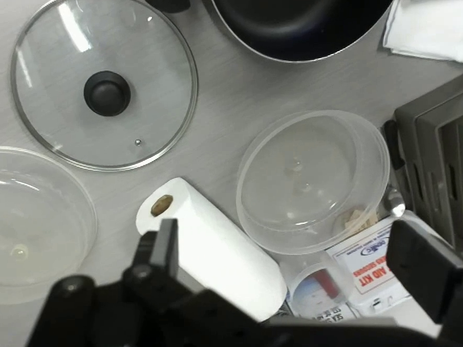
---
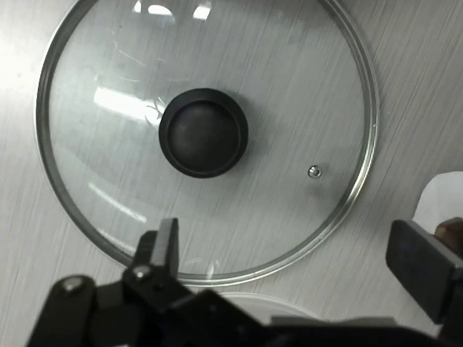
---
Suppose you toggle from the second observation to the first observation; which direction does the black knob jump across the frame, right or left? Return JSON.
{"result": "left"}
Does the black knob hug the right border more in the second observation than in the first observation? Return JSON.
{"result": "yes"}
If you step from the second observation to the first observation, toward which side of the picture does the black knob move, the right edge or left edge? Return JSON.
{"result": "left edge"}
